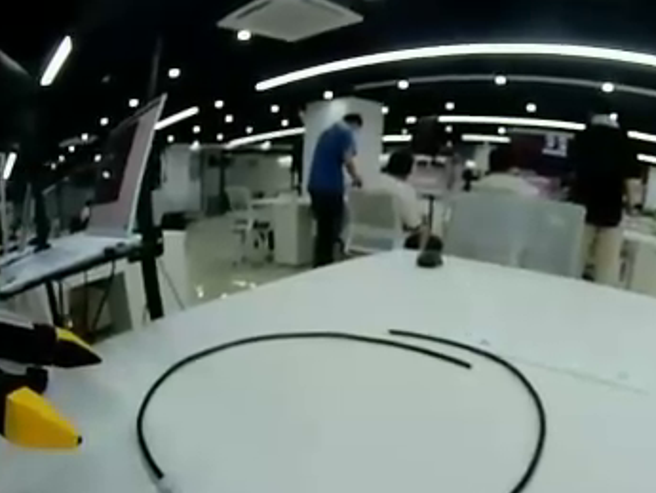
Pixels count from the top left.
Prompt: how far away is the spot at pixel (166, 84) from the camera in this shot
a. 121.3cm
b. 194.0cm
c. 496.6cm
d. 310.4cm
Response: c

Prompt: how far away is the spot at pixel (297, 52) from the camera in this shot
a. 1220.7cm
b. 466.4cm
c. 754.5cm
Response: b

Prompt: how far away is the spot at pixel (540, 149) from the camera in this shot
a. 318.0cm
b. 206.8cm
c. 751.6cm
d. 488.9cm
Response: a

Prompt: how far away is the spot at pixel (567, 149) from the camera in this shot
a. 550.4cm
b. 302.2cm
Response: b

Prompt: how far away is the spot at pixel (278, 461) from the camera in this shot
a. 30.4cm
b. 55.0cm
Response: a

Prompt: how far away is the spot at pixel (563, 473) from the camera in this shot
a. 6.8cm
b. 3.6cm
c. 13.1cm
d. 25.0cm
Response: d

